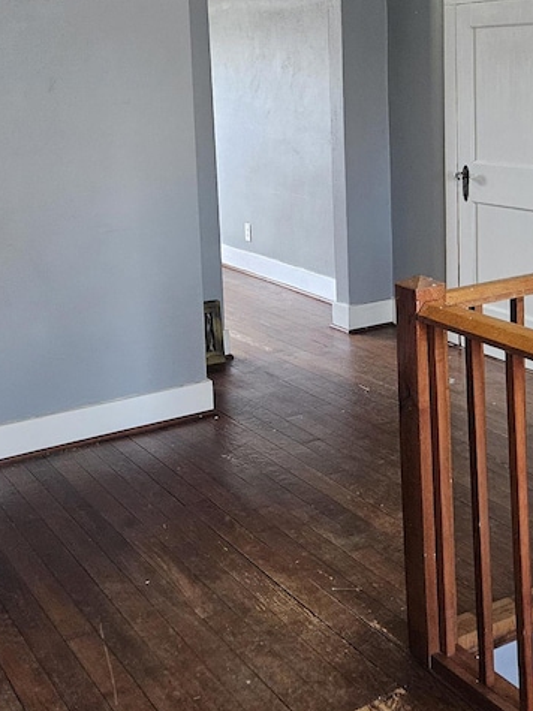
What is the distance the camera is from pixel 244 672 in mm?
2603

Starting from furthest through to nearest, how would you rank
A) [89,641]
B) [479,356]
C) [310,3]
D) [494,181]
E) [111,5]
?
[310,3] → [494,181] → [111,5] → [89,641] → [479,356]

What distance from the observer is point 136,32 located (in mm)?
3901

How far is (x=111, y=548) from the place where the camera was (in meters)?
3.29

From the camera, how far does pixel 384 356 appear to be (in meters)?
5.15

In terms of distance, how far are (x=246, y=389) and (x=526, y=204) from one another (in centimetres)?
155

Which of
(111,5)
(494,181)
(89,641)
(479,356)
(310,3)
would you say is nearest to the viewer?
(479,356)

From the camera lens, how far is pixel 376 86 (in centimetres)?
529

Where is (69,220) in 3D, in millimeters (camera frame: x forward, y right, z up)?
(3948, -759, 523)

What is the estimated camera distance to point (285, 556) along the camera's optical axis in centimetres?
316

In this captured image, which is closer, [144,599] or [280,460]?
[144,599]

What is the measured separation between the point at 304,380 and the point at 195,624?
214 centimetres

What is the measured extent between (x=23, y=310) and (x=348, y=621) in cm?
185

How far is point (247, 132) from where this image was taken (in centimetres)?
709

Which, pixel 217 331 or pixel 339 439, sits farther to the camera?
pixel 217 331

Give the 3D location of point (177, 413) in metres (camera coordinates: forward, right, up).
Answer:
(4.37, -0.37, -0.24)

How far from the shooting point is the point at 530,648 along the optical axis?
89.1 inches

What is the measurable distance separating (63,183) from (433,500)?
2.12 m

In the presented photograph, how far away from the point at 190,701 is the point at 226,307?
4.03 metres

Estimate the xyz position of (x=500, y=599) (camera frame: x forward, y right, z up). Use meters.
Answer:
(2.86, 0.65, -0.67)

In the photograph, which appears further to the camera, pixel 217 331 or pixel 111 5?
pixel 217 331

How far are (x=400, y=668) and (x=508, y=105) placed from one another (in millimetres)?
2850

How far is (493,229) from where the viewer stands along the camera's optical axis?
4791mm
